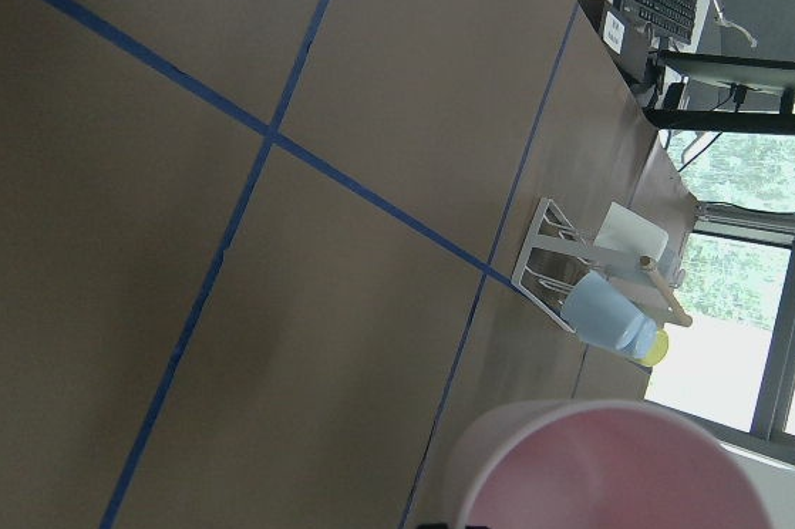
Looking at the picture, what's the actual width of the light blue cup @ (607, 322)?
7.7 cm
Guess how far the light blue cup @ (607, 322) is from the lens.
82.5 cm
